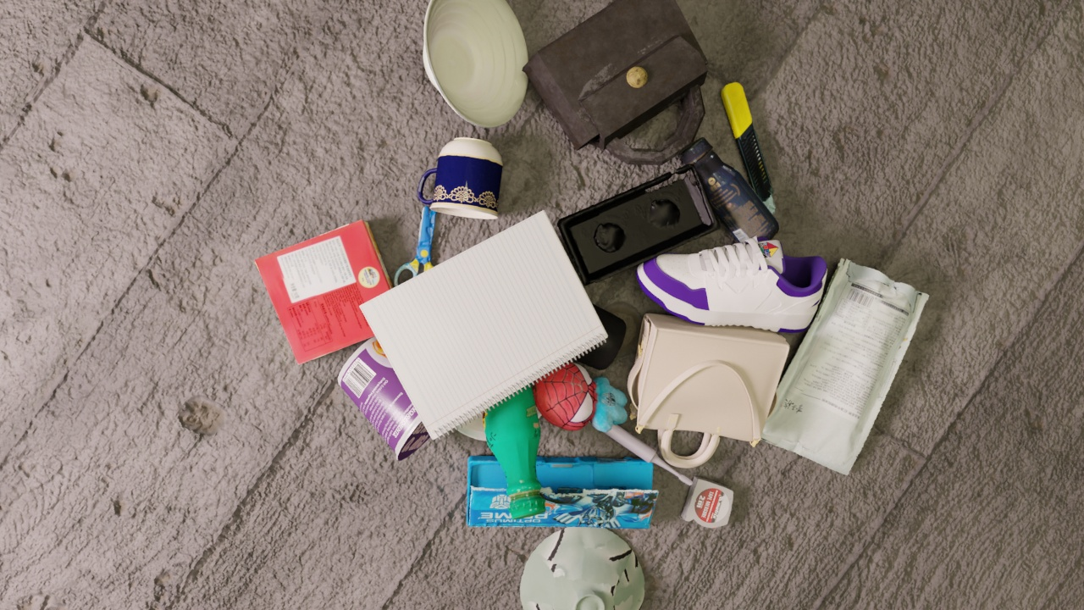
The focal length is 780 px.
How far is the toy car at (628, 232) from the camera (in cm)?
99.7
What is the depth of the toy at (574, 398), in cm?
99.1
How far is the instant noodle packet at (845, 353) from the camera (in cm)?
105.0
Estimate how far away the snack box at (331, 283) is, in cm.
98.4
